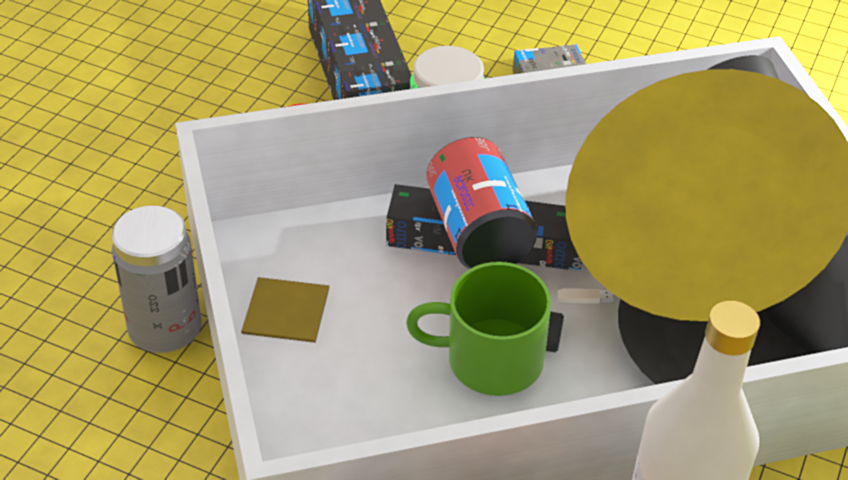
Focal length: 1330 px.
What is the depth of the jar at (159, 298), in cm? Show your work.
Real size ≈ 13.2 cm
Opposite edges: (144, 207), (168, 351)
Apparent size = sqrt((168 - 144)^2 + (351 - 207)^2) = 146 px
Depth = focal length * real size / apparent size = 1330 * 13.2 / 146 = 120.2 cm
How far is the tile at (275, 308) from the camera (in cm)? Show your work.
Real size ≈ 6.6 cm
Opposite edges: (249, 305), (322, 314)
Apparent size = sqrt((322 - 249)^2 + (314 - 305)^2) = 74 px
Depth = focal length * real size / apparent size = 1330 * 6.6 / 74 = 118.6 cm
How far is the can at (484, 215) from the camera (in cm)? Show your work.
Real size ≈ 12.2 cm
Opposite edges: (451, 142), (506, 262)
Apparent size = sqrt((506 - 451)^2 + (262 - 142)^2) = 132 px
Depth = focal length * real size / apparent size = 1330 * 12.2 / 132 = 122.9 cm
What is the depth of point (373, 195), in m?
1.319
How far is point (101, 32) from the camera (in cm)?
150.3
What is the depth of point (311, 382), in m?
1.151
